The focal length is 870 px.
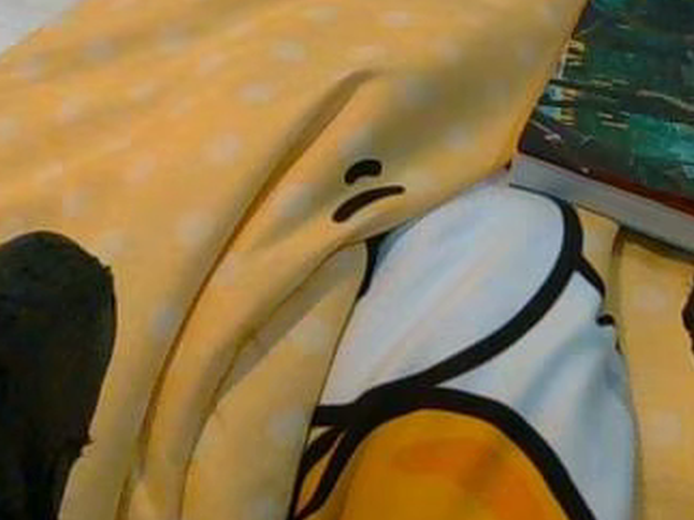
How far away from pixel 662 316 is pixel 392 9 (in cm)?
13.8

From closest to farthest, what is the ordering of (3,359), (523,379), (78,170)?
(3,359), (523,379), (78,170)

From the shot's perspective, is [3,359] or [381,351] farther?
[381,351]

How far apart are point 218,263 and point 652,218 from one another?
5.23 inches

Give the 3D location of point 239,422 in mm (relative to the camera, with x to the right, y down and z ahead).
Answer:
(-29, 43, 237)

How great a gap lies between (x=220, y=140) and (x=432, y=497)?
0.12 metres

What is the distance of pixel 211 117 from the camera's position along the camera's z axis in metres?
0.27

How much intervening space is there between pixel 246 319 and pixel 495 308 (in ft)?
0.22

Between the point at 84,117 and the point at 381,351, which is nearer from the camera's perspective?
the point at 381,351

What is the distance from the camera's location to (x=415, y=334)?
0.24m

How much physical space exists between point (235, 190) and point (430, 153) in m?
0.06

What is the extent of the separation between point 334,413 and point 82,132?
0.13 metres

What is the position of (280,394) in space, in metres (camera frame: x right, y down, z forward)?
(-0.018, 0.036, 0.240)

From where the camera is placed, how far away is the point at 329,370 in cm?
24.3

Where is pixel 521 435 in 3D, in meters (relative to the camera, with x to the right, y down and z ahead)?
(0.043, 0.043, 0.221)

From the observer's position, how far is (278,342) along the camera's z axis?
24.2cm

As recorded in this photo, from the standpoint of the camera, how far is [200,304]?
239 millimetres

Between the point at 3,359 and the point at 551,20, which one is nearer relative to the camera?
the point at 3,359

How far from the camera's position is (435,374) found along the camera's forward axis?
9.14 inches

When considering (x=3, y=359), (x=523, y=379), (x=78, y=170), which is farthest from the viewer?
(x=78, y=170)

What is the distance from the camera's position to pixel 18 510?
0.239 ft

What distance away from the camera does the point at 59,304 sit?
8.9 cm

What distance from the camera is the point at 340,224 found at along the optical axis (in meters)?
0.25
